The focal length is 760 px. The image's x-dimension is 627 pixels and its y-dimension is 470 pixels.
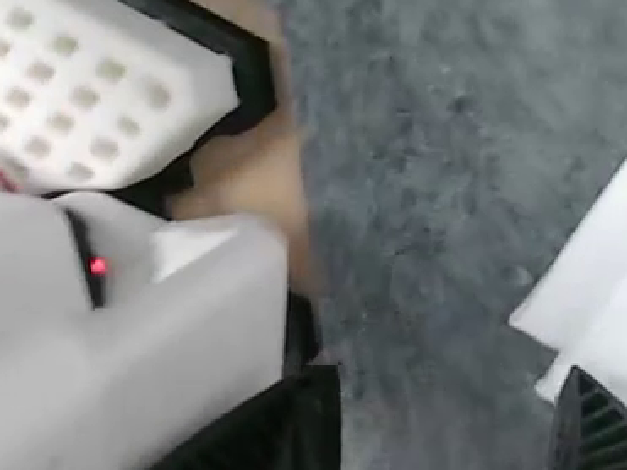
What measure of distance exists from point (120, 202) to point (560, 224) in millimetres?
83

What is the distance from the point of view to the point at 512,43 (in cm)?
12.7

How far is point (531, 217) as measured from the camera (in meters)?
0.136

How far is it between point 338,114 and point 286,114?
0.038 feet

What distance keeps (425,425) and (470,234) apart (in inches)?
1.82

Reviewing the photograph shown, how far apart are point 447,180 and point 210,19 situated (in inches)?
2.17

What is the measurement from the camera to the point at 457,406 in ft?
0.513

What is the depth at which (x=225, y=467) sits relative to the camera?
0.337 feet

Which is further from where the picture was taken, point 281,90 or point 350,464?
point 350,464

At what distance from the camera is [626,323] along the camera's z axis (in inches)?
5.30

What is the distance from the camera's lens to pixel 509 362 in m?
0.148

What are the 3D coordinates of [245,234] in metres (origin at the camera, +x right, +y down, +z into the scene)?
(-0.012, 0.000, 0.139)

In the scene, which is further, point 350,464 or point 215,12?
point 350,464

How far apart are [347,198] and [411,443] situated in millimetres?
57

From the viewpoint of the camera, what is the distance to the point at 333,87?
144 mm

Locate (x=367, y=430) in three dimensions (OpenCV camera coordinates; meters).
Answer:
(0.012, 0.044, 0.168)

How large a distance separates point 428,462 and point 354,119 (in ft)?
0.252

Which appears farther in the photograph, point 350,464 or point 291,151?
point 350,464

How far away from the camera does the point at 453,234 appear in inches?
5.63

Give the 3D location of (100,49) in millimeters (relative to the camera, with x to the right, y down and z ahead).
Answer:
(-38, -33, 143)

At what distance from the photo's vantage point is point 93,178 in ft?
0.496
